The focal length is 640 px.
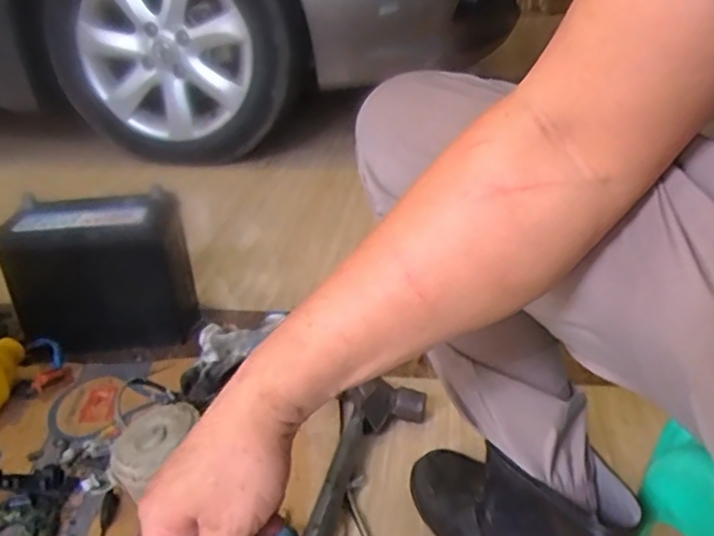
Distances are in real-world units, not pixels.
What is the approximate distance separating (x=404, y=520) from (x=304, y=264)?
0.596 meters

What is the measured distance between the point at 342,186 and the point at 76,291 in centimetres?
78.3

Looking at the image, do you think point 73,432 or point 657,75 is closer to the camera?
point 657,75

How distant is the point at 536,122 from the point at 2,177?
154.4 centimetres

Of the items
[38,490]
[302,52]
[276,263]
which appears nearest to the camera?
[38,490]

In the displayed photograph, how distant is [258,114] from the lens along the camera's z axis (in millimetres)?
1664

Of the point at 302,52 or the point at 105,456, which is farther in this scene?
the point at 302,52

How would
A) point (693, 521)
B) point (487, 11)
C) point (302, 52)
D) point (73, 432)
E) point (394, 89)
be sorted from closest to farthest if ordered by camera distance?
point (693, 521) → point (394, 89) → point (73, 432) → point (487, 11) → point (302, 52)

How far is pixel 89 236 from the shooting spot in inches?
33.18

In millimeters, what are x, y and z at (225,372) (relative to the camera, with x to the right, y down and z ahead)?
(-172, 135, 842)

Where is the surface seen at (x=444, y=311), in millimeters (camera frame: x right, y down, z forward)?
(49, 24, 355)

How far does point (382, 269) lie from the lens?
14.01 inches

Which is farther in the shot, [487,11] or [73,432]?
[487,11]

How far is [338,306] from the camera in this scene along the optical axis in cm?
35.6

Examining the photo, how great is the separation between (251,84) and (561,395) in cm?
133.8

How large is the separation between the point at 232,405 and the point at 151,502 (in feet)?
0.209

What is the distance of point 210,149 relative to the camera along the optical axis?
1.622 metres

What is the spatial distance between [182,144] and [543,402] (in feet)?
4.238

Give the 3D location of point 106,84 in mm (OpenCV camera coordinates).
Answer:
(-621, -454, 1562)

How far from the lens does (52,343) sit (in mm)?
895

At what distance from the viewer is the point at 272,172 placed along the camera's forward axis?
1.629 meters

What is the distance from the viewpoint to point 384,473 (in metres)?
0.740

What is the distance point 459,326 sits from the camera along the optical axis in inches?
14.36
